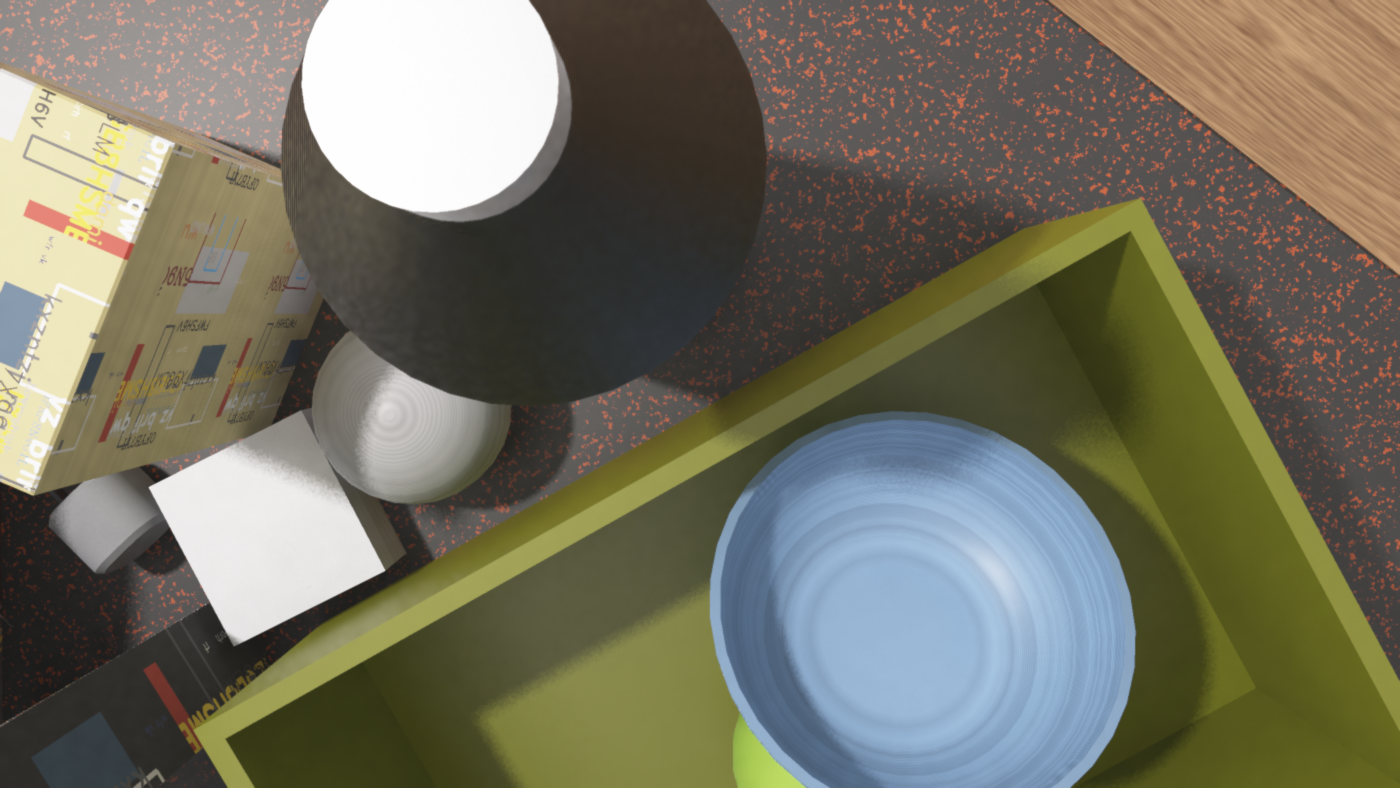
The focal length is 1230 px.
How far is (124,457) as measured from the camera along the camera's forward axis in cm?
33.9

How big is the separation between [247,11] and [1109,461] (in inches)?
14.06

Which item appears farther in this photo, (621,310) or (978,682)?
(978,682)

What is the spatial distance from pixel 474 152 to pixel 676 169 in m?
0.054

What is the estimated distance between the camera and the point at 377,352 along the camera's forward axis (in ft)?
0.735

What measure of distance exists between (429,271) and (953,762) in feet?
0.860

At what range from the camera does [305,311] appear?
441 mm

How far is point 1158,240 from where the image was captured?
1.104ft

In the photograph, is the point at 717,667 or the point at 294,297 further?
the point at 717,667

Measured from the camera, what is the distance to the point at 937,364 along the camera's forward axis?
45.6cm

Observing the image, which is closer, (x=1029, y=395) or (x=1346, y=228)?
(x=1029, y=395)

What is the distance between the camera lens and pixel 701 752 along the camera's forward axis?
0.465m

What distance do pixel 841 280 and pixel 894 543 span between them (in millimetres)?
102

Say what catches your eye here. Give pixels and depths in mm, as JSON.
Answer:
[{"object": "plug", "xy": [109, 519], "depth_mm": 427}, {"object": "block", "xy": [274, 527], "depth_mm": 430}]

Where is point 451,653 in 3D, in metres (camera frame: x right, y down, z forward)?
(-0.093, 0.097, 0.462)

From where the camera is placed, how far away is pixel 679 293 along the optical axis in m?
0.212

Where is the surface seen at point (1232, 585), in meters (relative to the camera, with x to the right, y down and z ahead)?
(0.182, 0.066, 0.422)

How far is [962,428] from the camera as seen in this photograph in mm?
393
